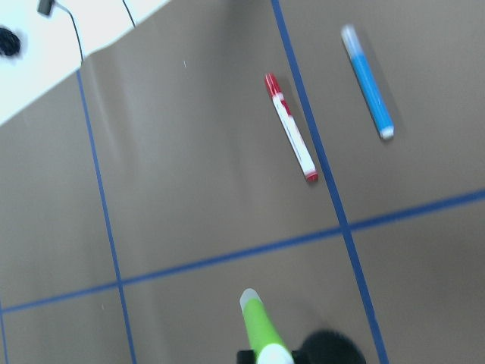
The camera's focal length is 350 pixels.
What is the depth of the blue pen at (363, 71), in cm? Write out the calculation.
Real span ≈ 14.2 cm
Edge pixels: (345, 26), (389, 137)
Span in the image = √((389 - 345)² + (137 - 26)²) = 119 px
Distance = focal length × real span / span in the image = 350 × 14.2 / 119 = 41.8 cm
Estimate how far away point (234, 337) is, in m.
0.49
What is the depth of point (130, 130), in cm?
59.7
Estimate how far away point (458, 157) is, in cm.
36.3
